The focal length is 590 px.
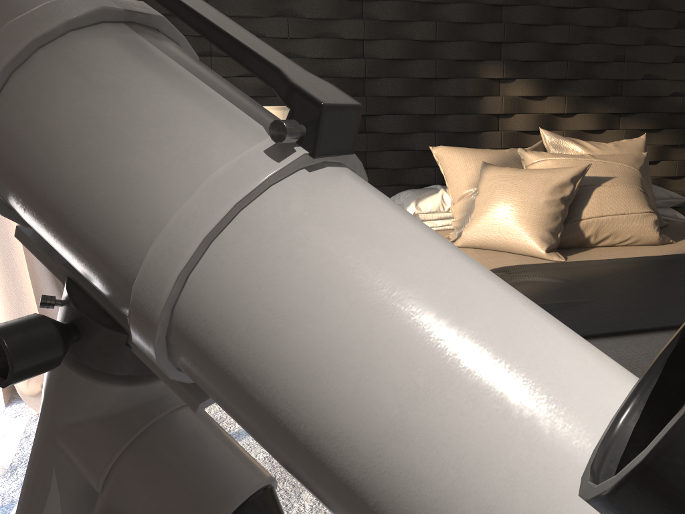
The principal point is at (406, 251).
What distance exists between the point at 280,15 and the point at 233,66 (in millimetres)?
365

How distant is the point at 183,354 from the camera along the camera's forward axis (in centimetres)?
19

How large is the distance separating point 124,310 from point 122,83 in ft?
0.26

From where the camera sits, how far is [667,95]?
3.66 meters

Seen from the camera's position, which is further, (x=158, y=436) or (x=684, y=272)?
(x=684, y=272)

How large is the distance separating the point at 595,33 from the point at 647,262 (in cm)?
180

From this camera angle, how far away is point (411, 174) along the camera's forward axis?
341 cm

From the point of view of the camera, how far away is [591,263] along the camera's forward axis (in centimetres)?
225

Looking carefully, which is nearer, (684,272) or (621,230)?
(684,272)

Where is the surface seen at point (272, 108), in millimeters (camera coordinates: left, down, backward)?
(569, -602, -2489)

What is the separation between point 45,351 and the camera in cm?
23

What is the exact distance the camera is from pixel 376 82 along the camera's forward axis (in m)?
3.26

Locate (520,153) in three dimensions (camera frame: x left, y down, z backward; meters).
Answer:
(-0.55, -0.47, -2.84)

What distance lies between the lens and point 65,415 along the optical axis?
27 cm

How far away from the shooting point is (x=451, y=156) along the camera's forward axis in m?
2.92

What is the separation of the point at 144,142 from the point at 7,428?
8.87 feet

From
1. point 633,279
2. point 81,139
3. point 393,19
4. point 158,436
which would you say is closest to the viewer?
point 81,139

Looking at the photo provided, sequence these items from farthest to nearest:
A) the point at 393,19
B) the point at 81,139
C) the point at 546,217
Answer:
the point at 393,19
the point at 546,217
the point at 81,139

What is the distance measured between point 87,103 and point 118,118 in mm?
14

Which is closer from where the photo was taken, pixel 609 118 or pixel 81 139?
pixel 81 139

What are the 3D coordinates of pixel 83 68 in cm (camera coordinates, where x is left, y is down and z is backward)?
(11, -6, -21)

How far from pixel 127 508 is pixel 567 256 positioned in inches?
92.1

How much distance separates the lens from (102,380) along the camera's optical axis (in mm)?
257
